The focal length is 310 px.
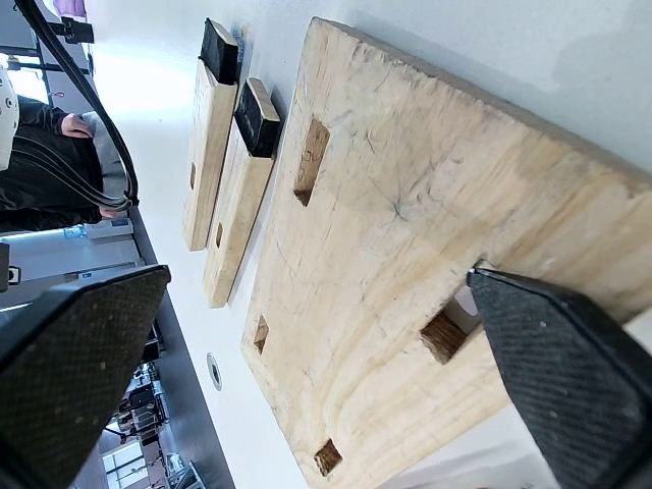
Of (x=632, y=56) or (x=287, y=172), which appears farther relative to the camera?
(x=287, y=172)

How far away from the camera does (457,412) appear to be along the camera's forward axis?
10.9cm

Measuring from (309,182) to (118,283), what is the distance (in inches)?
4.00

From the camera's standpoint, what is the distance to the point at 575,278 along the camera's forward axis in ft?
0.209

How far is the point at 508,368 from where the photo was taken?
7.1cm

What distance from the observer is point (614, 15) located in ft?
0.241

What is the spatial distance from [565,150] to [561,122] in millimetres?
20

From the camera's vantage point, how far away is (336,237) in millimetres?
138

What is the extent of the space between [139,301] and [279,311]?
120mm

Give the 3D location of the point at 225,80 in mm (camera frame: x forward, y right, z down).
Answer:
(211, -67, -122)

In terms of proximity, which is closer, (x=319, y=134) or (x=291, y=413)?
(x=319, y=134)

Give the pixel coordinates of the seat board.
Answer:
(409, 224)

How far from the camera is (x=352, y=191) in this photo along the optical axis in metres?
0.112

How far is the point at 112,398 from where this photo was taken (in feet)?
0.226

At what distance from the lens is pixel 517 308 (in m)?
0.066

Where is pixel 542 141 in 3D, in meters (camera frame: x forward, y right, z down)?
(0.077, 0.054, -0.030)

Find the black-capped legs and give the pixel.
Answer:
[238, 172]

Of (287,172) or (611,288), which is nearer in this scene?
(611,288)
